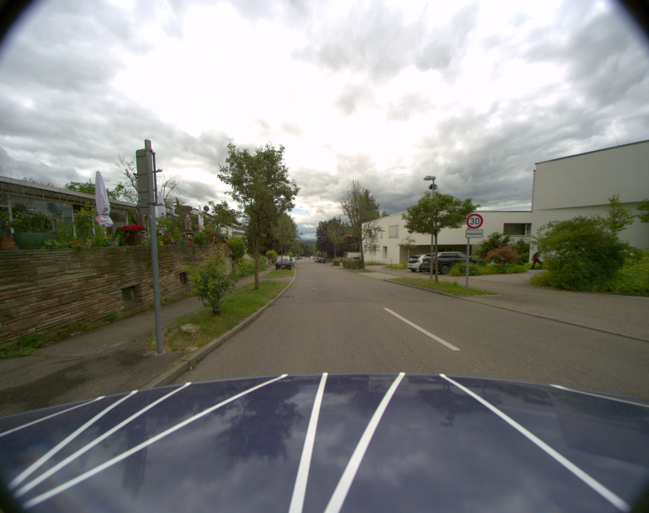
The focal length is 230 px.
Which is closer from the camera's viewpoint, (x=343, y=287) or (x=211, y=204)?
(x=211, y=204)

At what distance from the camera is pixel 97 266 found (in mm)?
5430

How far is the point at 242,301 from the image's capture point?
24.7 feet

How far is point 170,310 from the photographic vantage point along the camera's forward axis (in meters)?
7.45

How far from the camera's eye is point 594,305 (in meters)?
6.94

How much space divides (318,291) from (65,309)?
8.09 m

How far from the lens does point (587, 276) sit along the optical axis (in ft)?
28.3

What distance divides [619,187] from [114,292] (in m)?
29.2

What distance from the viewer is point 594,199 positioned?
17.3 meters

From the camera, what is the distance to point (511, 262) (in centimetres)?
1551

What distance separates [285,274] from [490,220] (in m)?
30.2

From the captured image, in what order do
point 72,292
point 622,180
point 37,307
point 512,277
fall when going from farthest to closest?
point 622,180, point 512,277, point 72,292, point 37,307

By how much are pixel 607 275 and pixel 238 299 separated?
1333 cm

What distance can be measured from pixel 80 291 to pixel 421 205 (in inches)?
463

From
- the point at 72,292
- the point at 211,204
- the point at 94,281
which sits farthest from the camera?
the point at 211,204

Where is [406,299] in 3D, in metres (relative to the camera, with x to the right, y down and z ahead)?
(3.08, 1.54, 8.76)

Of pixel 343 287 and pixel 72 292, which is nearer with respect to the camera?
pixel 72 292

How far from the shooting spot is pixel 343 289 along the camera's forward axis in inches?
438

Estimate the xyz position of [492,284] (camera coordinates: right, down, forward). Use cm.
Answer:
(870, 131, 1192)

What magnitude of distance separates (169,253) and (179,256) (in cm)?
68

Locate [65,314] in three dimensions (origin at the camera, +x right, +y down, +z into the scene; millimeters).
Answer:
(-5270, 1117, 4617)

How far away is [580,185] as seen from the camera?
17857 millimetres

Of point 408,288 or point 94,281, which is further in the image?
point 408,288
